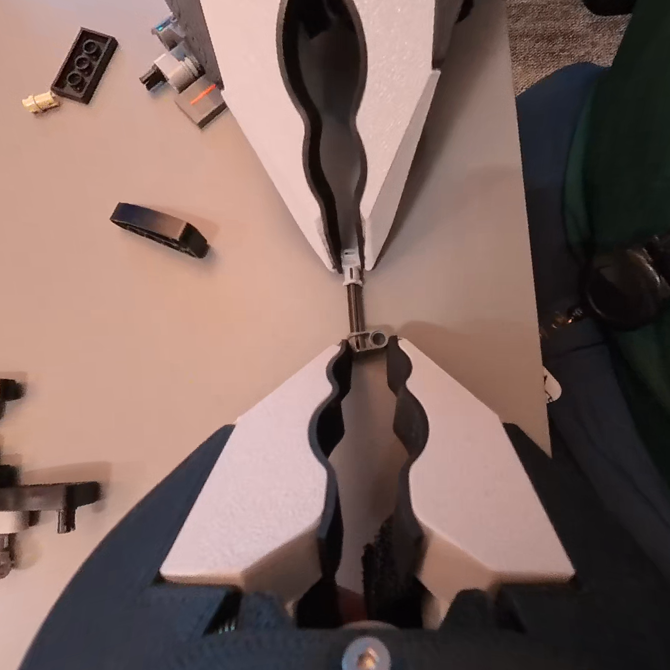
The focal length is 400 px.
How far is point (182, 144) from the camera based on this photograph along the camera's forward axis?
0.619 ft

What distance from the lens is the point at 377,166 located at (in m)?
0.13

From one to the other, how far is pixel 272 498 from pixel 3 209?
7.46 inches

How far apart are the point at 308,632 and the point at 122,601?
3.0cm

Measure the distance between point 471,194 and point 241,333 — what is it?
10.8 cm

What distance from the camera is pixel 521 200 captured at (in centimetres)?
16.4

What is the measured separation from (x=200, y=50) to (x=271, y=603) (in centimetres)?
13.9

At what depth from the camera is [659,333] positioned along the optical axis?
137 millimetres

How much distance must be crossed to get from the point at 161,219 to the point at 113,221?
27 mm

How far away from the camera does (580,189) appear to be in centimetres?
20.7

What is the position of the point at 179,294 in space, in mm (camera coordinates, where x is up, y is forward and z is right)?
(14, 171, -61)

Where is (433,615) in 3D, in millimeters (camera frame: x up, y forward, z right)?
(-93, 118, 33)

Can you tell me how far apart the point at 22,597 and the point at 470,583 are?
172mm

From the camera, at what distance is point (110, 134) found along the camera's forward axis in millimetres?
194

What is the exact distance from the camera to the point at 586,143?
0.21 metres

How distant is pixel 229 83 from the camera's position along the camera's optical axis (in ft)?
0.42

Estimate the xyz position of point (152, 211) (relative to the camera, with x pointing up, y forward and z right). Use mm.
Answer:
(44, 166, -67)

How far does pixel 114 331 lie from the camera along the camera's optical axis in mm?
170
